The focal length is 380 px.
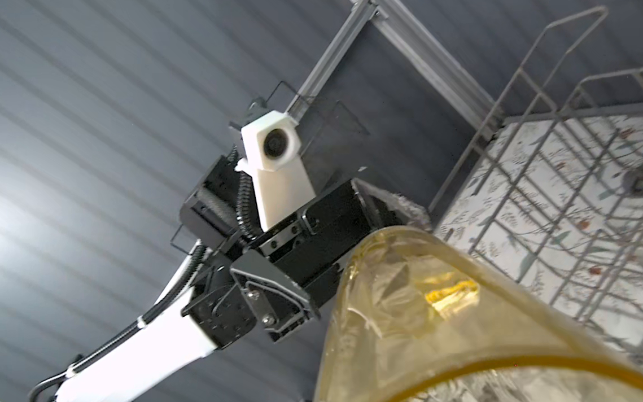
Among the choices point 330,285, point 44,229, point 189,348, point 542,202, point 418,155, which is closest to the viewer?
point 330,285

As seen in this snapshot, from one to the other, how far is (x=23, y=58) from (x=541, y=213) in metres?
0.871

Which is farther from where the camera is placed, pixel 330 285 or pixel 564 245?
pixel 564 245

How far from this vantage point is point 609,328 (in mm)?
430

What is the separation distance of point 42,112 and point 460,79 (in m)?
0.803

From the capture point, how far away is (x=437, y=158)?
0.872 metres

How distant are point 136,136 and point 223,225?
435 millimetres

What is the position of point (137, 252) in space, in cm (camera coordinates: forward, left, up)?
(71.3, 35.1, -9.3)

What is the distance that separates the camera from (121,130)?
0.680m

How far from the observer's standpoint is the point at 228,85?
0.721 metres

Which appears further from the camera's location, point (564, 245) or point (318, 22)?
point (318, 22)

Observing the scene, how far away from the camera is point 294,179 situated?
0.298 m

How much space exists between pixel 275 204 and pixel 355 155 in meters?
0.526

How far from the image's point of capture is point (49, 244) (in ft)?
2.201

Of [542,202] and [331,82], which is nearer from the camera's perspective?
[542,202]

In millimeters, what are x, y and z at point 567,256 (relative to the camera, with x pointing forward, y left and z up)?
(524, -335, -71)

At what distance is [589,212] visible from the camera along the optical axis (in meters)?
0.537

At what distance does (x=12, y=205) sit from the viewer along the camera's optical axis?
64.7cm

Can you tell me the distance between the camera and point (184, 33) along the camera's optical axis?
0.688 metres

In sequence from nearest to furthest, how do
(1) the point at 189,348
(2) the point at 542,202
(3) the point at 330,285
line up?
1. (3) the point at 330,285
2. (1) the point at 189,348
3. (2) the point at 542,202

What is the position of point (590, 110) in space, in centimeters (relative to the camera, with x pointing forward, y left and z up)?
(64.7, -44.7, 13.9)

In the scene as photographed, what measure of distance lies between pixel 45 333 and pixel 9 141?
1.085 ft

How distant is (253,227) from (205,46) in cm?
48.1
